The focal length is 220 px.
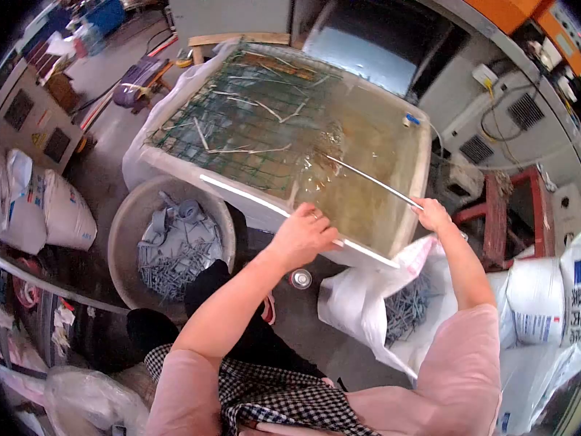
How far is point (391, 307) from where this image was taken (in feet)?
1.938

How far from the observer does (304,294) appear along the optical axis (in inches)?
33.11

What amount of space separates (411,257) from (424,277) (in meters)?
0.248

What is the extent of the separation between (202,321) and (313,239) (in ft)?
0.700

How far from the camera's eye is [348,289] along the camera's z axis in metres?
0.629

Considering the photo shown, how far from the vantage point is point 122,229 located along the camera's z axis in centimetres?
72.7

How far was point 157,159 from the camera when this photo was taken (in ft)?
2.194

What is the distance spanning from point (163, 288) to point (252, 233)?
452 millimetres

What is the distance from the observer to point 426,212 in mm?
462

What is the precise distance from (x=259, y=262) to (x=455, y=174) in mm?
1044

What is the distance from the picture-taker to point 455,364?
0.612 ft

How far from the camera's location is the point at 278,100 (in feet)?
2.749

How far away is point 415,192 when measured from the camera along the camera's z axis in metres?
0.732

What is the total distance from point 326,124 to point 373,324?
740 millimetres

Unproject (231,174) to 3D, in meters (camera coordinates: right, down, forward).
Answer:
(-0.194, -0.143, 0.712)

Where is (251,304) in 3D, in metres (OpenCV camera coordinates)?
(-0.064, 0.139, 0.338)

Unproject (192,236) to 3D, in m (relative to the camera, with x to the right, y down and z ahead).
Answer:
(-0.408, 0.072, 0.865)

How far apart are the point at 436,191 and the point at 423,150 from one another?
13.15 inches
